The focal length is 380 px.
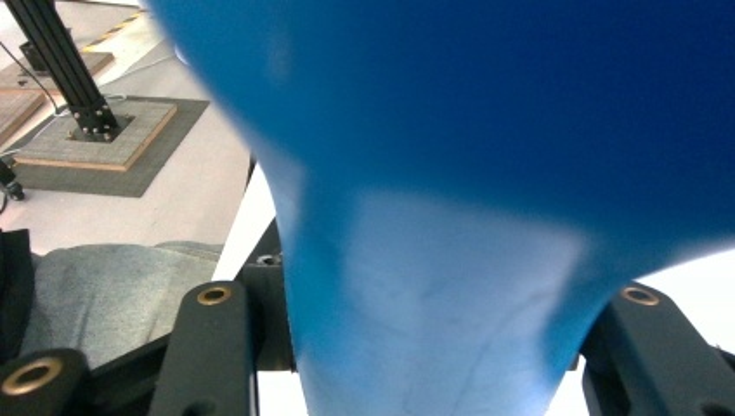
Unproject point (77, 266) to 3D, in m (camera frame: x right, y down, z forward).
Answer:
(-0.260, 0.053, 0.335)

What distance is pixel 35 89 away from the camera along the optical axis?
152.2cm

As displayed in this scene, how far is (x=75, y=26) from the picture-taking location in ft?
6.905

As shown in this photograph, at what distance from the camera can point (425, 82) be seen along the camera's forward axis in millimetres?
37

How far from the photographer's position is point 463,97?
0.038 m

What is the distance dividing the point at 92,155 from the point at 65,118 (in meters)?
0.308

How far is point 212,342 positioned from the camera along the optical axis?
6.3cm

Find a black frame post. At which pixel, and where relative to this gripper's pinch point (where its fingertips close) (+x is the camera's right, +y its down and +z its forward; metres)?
[66,73], offset (-0.991, -0.444, 1.111)

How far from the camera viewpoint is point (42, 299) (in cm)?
30.9

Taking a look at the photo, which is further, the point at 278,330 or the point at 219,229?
the point at 219,229

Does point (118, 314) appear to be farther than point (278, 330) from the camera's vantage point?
Yes

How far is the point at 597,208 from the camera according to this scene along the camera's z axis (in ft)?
0.141

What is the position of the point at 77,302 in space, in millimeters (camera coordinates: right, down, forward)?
(-242, 80, 313)

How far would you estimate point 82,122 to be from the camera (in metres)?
1.331

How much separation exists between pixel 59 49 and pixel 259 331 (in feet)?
5.063

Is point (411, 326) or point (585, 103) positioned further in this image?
point (411, 326)

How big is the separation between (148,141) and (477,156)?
1555 mm

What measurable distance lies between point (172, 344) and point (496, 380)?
0.188ft
